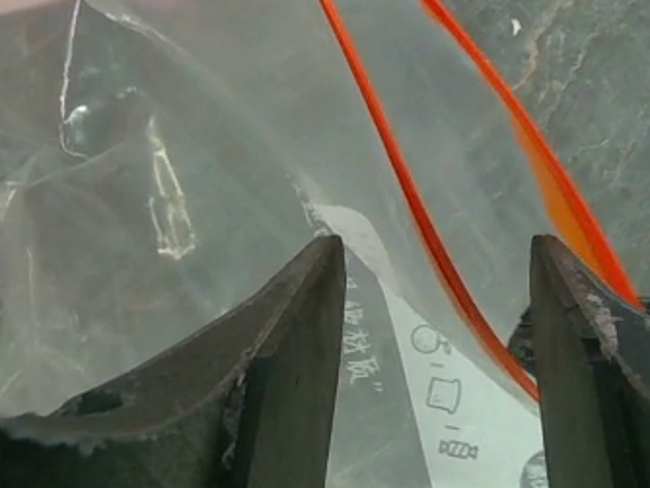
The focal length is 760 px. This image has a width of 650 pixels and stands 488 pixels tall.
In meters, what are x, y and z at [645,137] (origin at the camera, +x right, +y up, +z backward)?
(0.228, 0.075, -0.512)

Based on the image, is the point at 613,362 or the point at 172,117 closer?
the point at 613,362

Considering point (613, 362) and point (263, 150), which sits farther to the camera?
point (263, 150)

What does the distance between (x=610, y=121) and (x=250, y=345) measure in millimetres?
459

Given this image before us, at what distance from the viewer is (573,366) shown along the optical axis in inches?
3.60

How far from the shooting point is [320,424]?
117mm

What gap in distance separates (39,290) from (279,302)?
0.24 metres

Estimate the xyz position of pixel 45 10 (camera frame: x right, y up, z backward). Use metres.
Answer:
(-0.118, 0.100, -0.335)

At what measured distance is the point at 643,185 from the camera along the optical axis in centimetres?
50.8

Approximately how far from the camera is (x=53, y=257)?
0.33 m

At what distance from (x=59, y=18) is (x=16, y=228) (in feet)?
0.30

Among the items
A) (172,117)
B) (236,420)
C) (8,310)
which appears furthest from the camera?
(172,117)

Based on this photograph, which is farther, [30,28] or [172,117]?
[172,117]

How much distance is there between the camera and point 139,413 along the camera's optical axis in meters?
0.08

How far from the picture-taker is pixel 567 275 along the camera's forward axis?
11.6 cm

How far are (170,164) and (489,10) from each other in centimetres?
22.3

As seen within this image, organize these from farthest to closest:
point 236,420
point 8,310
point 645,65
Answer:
point 645,65, point 8,310, point 236,420

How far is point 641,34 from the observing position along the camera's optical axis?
1.710 ft

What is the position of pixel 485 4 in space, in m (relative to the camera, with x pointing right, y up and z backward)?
(0.099, 0.148, -0.451)

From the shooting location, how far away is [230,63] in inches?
14.49

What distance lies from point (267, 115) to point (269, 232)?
0.187 ft

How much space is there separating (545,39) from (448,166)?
0.12m

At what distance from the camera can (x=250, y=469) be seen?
0.08 m
